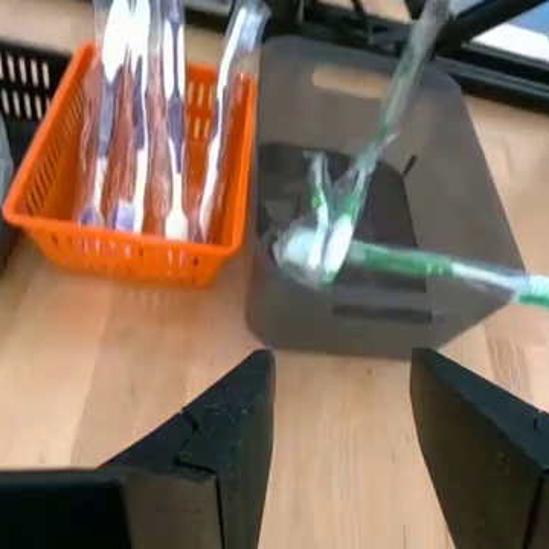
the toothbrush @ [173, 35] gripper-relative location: 9 centimeters left, 9 centimeters up and 25 centimeters forward
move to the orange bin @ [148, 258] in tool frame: 9 centimeters left, 2 centimeters down and 15 centimeters forward
